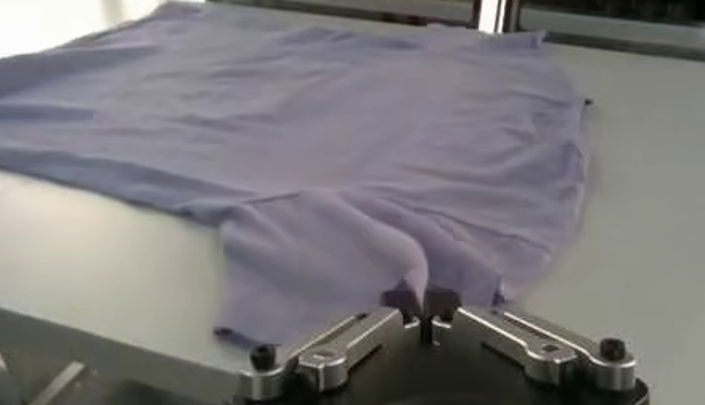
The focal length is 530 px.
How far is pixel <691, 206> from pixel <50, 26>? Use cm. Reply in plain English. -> Approximately 73.8 cm.
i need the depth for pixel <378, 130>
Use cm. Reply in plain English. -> 45.3 cm from the camera.
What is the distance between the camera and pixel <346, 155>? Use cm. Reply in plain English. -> 41.8 cm or so.
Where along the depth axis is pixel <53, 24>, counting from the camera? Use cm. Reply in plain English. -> Close to 70.2 cm.
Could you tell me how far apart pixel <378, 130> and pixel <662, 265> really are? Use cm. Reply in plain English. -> The distance is about 24.2 cm.
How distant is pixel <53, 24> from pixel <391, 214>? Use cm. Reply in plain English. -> Somewhere around 59.3 cm.
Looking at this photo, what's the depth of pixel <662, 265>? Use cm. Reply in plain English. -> Looks like 31.0 cm.
